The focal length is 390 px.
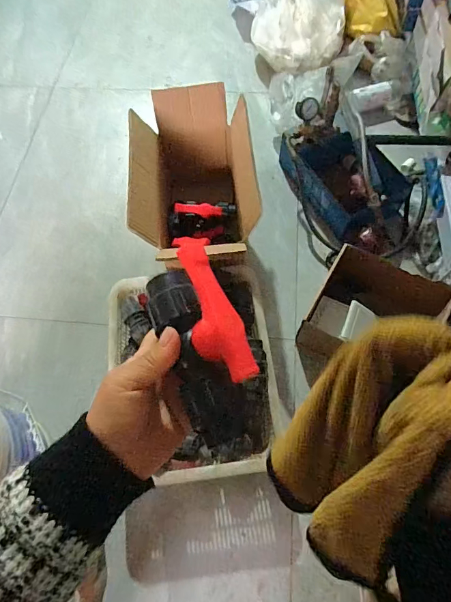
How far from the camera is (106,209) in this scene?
3.434ft

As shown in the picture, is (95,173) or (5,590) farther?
(95,173)

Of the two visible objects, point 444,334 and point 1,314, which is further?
point 1,314

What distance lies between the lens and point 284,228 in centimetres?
101.5

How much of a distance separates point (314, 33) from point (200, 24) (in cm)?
47.0

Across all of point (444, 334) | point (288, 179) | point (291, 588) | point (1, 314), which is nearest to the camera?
point (444, 334)

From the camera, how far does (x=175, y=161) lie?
3.137 ft

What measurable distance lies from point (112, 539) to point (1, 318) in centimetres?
55.9

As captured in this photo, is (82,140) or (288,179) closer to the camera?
(288,179)

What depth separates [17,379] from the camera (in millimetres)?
860

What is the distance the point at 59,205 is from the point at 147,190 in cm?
42.1

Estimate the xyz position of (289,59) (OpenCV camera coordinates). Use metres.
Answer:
(0.189, -0.712, 1.124)

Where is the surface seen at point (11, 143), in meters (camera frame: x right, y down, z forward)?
(-0.672, -0.496, 1.192)

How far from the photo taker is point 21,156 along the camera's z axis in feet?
3.81

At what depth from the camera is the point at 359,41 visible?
3.771ft

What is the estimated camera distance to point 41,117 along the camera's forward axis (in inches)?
48.42

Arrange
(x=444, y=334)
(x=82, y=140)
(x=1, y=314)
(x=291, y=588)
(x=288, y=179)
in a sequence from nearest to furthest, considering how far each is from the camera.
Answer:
(x=444, y=334) < (x=291, y=588) < (x=1, y=314) < (x=288, y=179) < (x=82, y=140)

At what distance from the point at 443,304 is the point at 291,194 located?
0.48 meters

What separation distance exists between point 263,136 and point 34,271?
2.513 feet

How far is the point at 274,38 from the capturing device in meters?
1.14

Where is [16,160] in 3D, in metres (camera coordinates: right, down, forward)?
(-0.635, -0.427, 1.153)

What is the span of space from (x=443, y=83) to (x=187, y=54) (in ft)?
2.84

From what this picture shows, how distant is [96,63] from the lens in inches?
52.57
